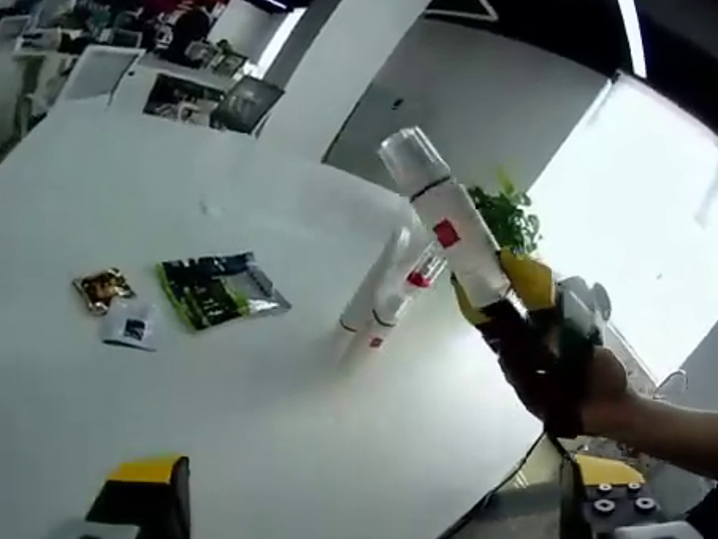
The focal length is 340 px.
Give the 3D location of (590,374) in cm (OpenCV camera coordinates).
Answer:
(18.6, 8.0, 21.2)

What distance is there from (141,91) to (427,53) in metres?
2.93

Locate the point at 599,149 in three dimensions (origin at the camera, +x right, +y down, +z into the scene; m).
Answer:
(1.865, -1.026, 2.028)

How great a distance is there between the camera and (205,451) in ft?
0.75

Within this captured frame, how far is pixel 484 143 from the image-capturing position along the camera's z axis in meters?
2.70

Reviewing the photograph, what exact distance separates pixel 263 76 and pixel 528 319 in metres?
3.41

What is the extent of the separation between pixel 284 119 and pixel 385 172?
120.4cm

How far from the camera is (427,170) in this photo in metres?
0.20

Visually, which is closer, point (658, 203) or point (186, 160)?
point (186, 160)

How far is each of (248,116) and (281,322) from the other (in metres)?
2.03

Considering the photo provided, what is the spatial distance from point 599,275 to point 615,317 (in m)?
0.34

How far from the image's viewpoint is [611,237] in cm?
195.2

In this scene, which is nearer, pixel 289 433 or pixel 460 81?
pixel 289 433

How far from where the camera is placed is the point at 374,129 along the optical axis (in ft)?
11.68

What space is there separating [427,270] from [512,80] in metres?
3.06

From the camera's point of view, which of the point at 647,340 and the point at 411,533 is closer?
the point at 411,533

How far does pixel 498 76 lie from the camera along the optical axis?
8.596 ft

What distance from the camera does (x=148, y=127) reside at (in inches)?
28.69

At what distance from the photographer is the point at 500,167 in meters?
2.59

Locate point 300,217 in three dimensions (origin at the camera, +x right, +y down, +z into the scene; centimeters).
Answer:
(-12.9, -11.4, 72.3)

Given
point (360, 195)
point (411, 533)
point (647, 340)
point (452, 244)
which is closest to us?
point (452, 244)

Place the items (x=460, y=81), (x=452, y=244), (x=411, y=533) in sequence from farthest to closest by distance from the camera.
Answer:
(x=460, y=81), (x=411, y=533), (x=452, y=244)

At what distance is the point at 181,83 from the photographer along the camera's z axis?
1971 millimetres
